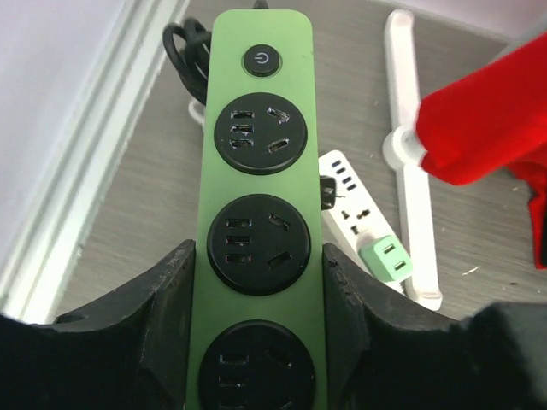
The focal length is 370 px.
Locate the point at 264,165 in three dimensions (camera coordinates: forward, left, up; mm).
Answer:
(130, 3, 14)

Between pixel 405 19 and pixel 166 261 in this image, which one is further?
pixel 405 19

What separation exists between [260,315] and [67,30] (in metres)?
0.437

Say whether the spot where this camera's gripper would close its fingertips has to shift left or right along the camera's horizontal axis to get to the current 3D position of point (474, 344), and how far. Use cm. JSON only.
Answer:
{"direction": "right", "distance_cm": 3.0}

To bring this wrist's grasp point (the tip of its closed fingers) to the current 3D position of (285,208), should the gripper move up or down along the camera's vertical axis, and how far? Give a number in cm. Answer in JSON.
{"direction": "up", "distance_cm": 1.8}

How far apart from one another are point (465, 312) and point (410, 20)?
380 mm

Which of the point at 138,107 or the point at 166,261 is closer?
the point at 166,261

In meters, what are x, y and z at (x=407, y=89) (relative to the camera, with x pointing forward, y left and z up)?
(0.468, -0.168, 0.145)

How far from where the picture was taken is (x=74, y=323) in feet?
0.214

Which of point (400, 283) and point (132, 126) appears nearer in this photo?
point (400, 283)

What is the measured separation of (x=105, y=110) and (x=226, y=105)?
0.361 m

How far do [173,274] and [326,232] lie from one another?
1.084 ft

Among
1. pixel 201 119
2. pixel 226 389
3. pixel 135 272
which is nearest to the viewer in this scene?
pixel 226 389

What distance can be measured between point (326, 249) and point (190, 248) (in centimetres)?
4.9

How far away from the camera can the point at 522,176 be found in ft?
1.486

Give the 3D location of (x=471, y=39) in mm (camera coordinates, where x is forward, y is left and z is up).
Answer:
(519, -275, 230)

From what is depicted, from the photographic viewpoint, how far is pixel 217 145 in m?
0.134

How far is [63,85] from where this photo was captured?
431mm

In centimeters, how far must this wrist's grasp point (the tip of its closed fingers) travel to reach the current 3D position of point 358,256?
24.0

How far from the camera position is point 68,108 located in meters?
0.448

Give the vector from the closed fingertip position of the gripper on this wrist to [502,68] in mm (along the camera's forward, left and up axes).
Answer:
(137, -183, 123)

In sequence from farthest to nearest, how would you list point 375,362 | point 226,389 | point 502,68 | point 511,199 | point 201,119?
1. point 511,199
2. point 201,119
3. point 502,68
4. point 226,389
5. point 375,362

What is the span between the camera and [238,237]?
123mm

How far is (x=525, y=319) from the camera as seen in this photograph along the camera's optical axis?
35mm

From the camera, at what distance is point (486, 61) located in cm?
51.2

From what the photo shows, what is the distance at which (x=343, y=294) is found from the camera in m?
0.093

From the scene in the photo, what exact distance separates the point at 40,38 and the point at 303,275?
1.322ft
